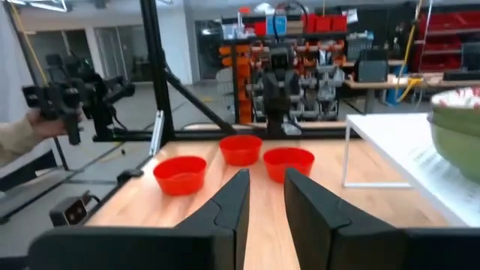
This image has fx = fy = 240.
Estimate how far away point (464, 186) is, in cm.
22.8
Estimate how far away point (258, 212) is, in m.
0.45
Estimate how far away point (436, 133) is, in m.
0.23
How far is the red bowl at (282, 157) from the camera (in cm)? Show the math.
Physical size ≈ 11.8 cm
Edge pixels: (266, 168), (313, 156)
Size in pixels = sqrt((313 - 266)^2 + (168 - 156)^2) = 49 px
Distance from the camera = focal length * physical size / size in pixels = 240 * 11.8 / 49 = 57.8 cm
